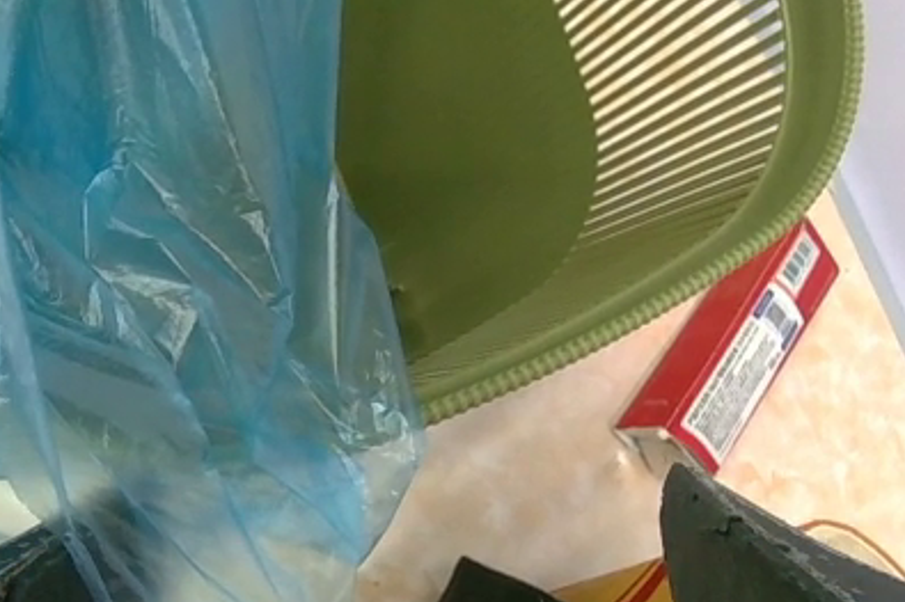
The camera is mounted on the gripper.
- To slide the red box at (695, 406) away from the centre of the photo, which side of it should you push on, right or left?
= left
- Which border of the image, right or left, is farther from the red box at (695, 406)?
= left
